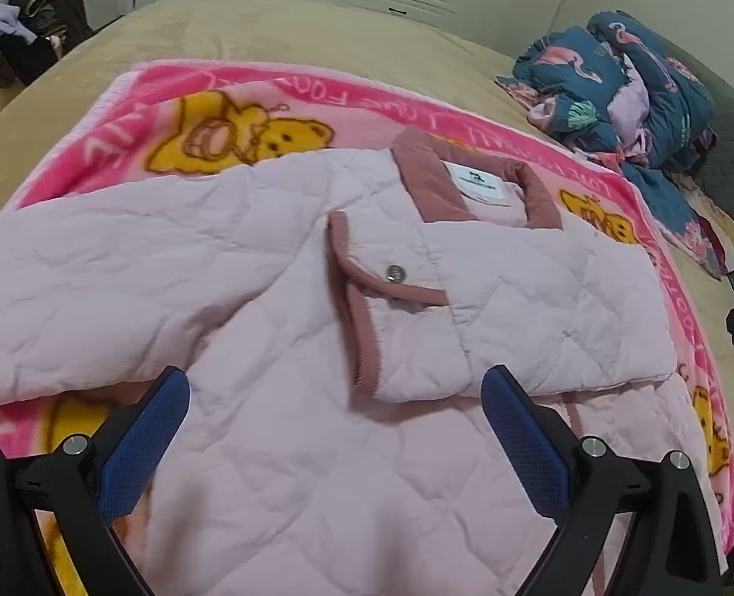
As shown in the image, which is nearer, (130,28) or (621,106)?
(130,28)

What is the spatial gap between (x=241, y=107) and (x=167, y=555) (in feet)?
1.539

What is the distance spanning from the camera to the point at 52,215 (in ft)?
0.664

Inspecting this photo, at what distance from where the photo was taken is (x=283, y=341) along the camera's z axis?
222mm

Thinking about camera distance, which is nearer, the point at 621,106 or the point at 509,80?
the point at 621,106

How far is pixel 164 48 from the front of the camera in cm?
52.4

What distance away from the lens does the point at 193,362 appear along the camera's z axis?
0.657 ft

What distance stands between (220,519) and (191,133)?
1.277 ft

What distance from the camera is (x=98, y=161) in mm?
275

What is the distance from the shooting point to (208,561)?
0.443 ft

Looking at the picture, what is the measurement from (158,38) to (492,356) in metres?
0.894

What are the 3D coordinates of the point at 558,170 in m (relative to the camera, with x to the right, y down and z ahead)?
(0.372, -0.233, 0.588)

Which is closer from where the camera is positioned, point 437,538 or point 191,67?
point 437,538

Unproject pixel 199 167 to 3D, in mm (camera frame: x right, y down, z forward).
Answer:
(-172, -134, 324)

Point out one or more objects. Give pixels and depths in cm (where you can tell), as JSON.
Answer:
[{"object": "dusty-rose collar", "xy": [427, 182], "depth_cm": 34.8}, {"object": "dark bag", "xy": [42, 18]}, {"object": "rose-trimmed cuff", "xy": [363, 310], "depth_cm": 22.7}, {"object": "pink bear-print blanket", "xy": [112, 147], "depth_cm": 28.4}, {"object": "pale pink quilted jacket", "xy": [311, 426], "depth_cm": 19.8}]

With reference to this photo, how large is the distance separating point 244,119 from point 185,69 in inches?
7.56

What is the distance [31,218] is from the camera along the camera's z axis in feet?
0.635

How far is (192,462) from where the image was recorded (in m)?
0.163
